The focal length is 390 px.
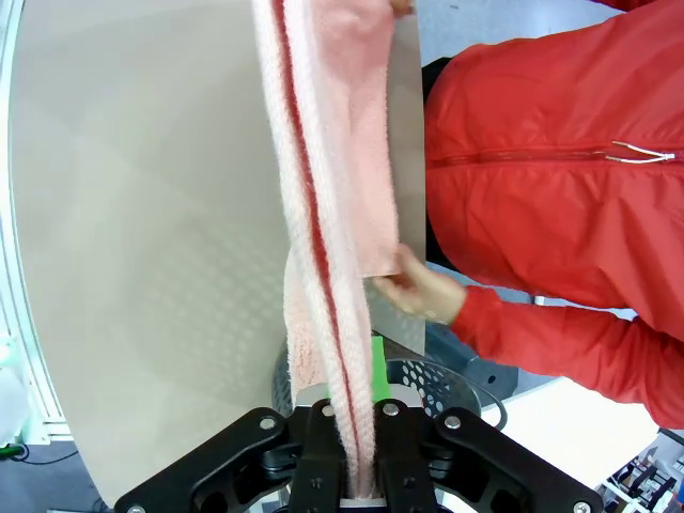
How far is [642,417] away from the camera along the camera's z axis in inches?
40.03

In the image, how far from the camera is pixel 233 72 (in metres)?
0.450

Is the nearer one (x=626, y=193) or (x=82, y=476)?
(x=626, y=193)

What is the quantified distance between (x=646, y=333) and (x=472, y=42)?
156.4 centimetres

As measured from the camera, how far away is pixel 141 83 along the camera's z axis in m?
0.415

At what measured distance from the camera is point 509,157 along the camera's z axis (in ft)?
1.387

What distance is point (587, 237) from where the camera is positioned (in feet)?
1.161

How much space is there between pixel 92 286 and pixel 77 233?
2.94 inches

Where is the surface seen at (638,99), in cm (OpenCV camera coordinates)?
(27.8, -15.4, 26.4)

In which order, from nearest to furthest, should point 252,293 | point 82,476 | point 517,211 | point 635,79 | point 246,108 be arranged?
point 635,79
point 517,211
point 246,108
point 252,293
point 82,476

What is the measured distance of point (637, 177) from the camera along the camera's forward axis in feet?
0.928

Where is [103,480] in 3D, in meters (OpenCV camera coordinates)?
(-0.407, 0.368, 0.492)

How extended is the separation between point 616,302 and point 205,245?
51.0 centimetres

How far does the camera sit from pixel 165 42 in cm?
41.2

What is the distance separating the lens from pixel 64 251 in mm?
423

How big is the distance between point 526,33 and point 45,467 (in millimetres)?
3317

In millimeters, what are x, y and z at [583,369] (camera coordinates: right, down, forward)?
(299, 132, 406)

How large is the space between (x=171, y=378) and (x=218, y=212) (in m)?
0.248

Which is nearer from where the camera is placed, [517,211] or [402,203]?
[517,211]

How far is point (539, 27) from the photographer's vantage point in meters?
1.571

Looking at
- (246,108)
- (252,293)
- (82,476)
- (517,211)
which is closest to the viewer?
(517,211)

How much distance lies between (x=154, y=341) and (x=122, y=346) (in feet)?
0.163
